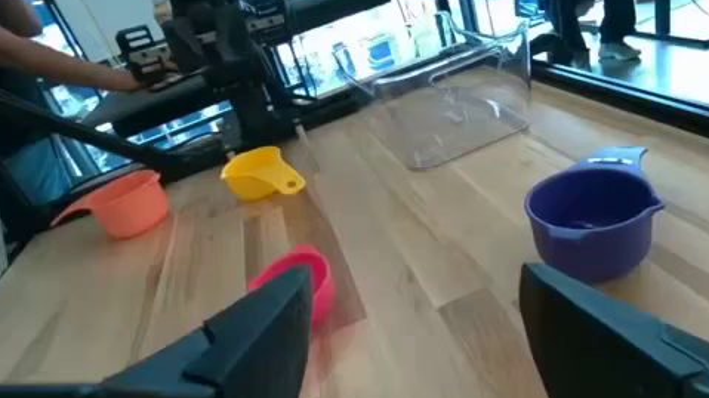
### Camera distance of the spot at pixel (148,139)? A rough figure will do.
110 cm

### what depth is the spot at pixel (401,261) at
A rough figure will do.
38 cm

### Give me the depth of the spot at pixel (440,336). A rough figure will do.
30 cm

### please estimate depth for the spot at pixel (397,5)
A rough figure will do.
119 cm

